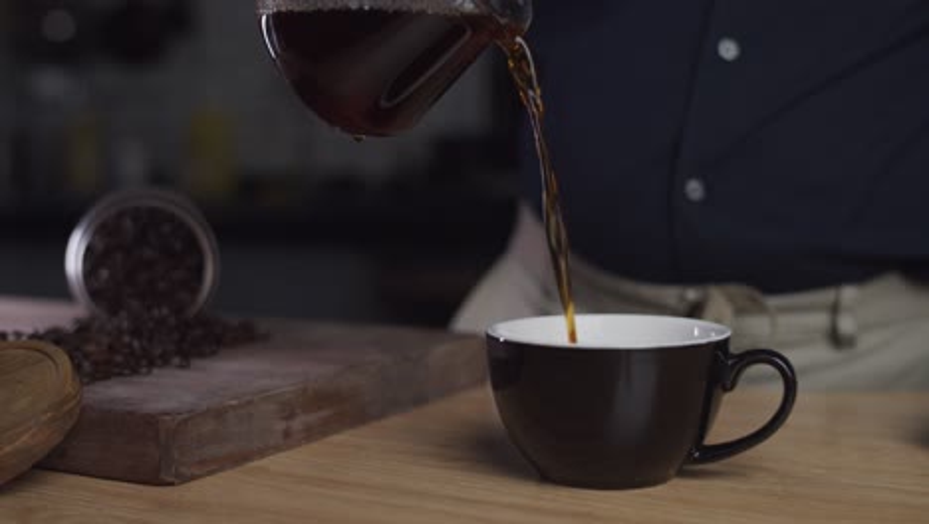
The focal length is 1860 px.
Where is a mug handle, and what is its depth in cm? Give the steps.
Pixel: (729, 384)
Edge pixels: (715, 461), (779, 354)
Apparent span = √((779 - 715)² + (461 - 354)²) = 125 px
Actual span ≈ 5.6 cm
Distance = focal length × actual span / apparent span = 1860 × 5.6 / 125 = 83.3 cm
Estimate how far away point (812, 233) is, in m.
1.163
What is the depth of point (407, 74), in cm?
84.9
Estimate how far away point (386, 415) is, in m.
0.987
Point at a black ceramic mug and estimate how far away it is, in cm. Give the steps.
Pixel: (622, 395)
Edge pixels: (495, 392), (793, 399)
Apparent span = √((793 - 495)² + (399 - 392)²) = 298 px
Actual span ≈ 13.1 cm
Distance = focal length × actual span / apparent span = 1860 × 13.1 / 298 = 81.8 cm
